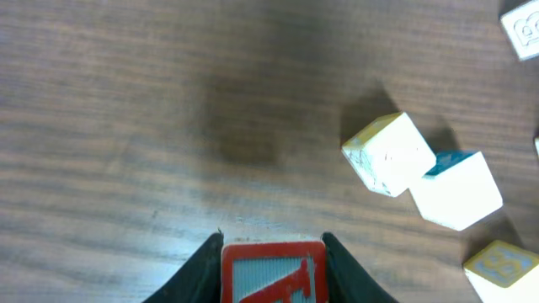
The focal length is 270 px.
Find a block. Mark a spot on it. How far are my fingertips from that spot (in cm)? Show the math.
Where the fingertips would meet: at (268, 248), depth: about 9.5 cm
Block: at (390, 156), depth: about 13.6 cm
Ahead = object depth - fingertip depth = 13.6 - 9.5 = 4.1 cm
Right of the fingertips: about 6.0 cm
Down from the fingertips: about -3.2 cm
Distance = sqrt(ahead^2 + right^2 + down^2) = sqrt(4.1^2 + 6.0^2 + (-3.2)^2) = 7.9 cm
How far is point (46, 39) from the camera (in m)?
0.146
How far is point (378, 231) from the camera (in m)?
0.168
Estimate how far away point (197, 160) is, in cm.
15.5
